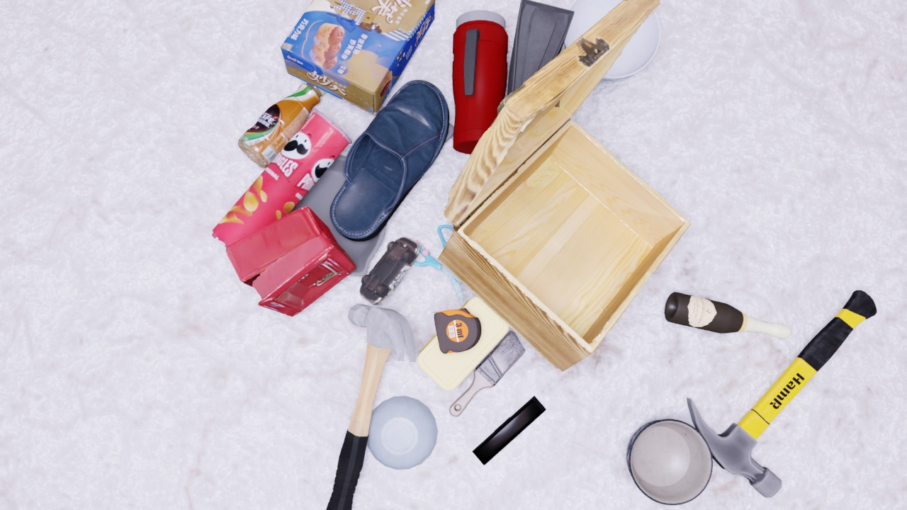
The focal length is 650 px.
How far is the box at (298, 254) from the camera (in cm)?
88.9
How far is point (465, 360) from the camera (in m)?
0.886
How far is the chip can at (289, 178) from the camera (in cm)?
94.4
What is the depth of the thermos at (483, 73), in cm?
96.9
